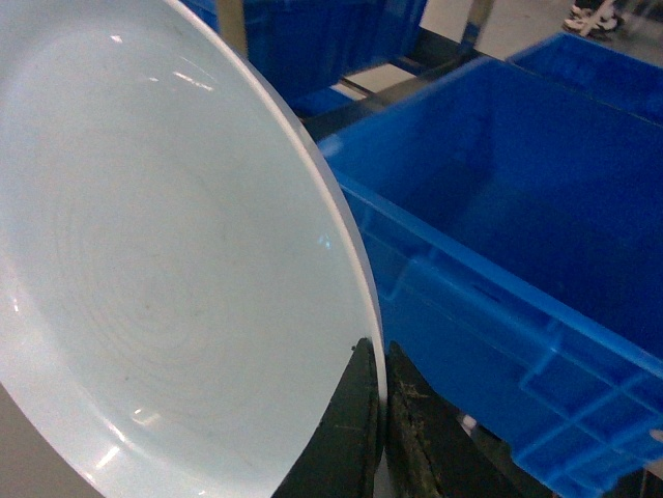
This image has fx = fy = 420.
please estimate depth for the surface at x=280, y=405
Use m. Round it.
0.12 metres
distance camera the surface at x=71, y=145
Use m. Round it.
0.13 metres
How far is the surface at x=587, y=254 from where the picture was taken, in m? Round it.
0.58 metres
Does the surface at x=203, y=317 sit beyond the 0.05 metres mark from the camera? True or false?
true
How far is the surface at x=570, y=469 from where the picture was taken, in m? Round it.
0.30 metres
How far away from the viewer does the surface at x=193, y=362 sit, in m? Round it.
0.14 metres
Depth to the surface at x=189, y=252, please. Use m. Round it.
0.12 metres
